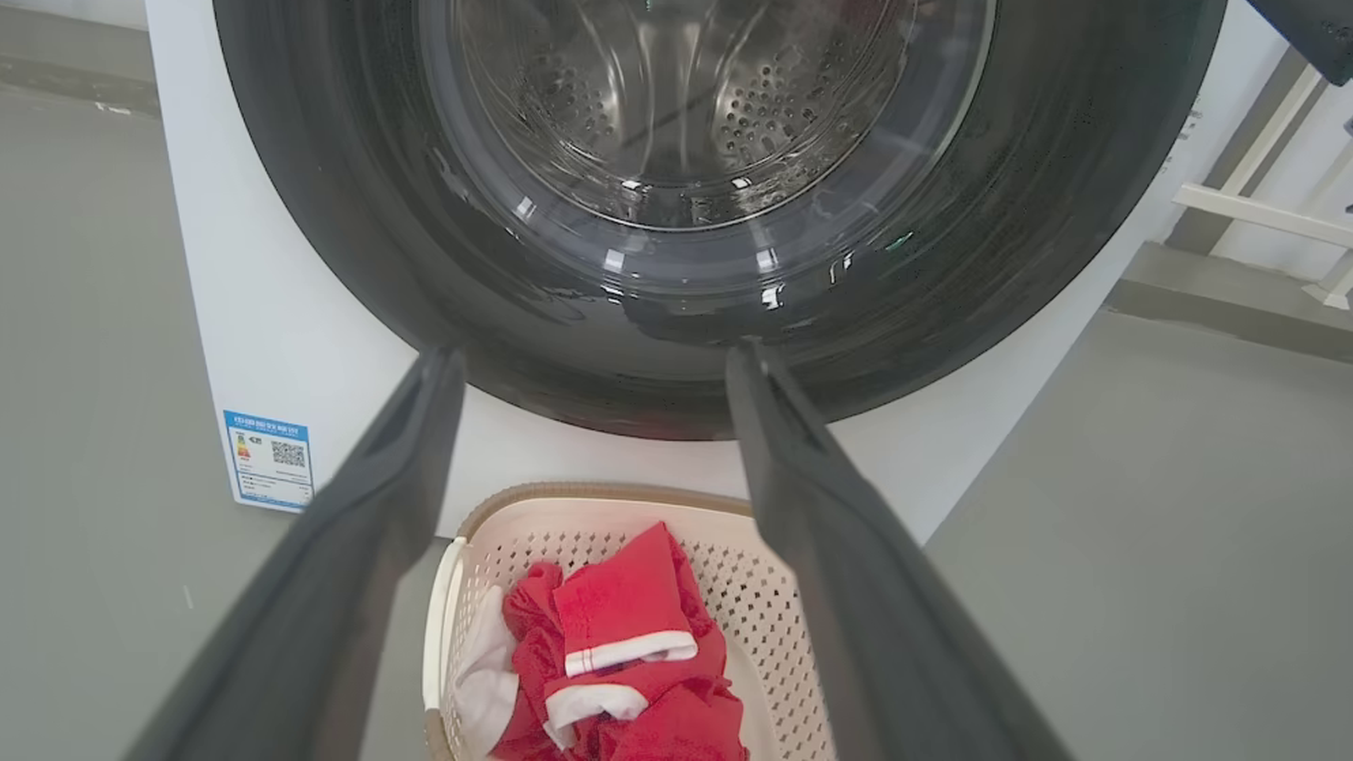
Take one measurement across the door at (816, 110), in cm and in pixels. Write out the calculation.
Physical span ≈ 48.5 cm
Endpoints: (241, 110), (1188, 110)
Span in the image = 1188 - 241 = 947 px
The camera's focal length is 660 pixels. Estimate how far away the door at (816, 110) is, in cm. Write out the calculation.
Distance from the camera = focal length * physical span / span in the image = 660 * 48.5 / 947 = 33.8 cm
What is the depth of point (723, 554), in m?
0.554
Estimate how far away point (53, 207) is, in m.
0.946
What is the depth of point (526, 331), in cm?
42.8
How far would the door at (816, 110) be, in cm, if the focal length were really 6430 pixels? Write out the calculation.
Distance from the camera = focal length * physical span / span in the image = 6430 * 48.5 / 947 = 329.3 cm
